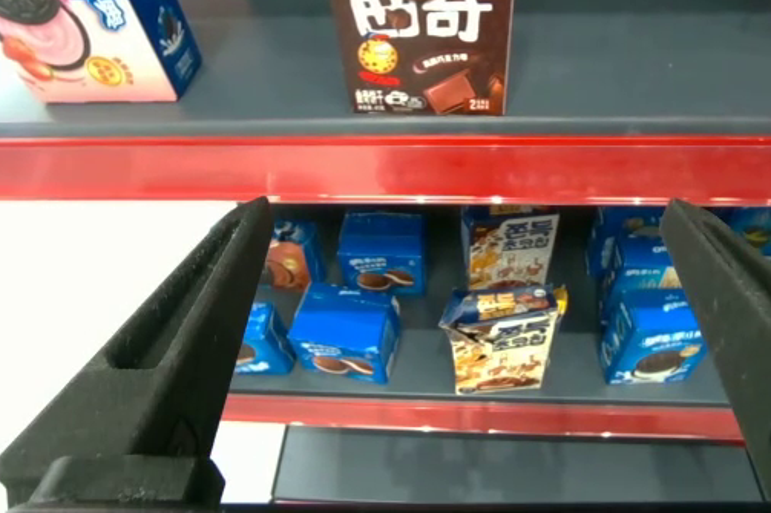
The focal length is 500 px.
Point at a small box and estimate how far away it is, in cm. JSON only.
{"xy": [344, 336], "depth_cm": 52.8}
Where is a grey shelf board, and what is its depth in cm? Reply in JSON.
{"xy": [688, 46], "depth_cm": 31.6}
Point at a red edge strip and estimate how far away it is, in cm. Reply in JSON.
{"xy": [511, 418], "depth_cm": 57.0}
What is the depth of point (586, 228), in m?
0.69
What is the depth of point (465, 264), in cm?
65.9
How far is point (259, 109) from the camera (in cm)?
26.6
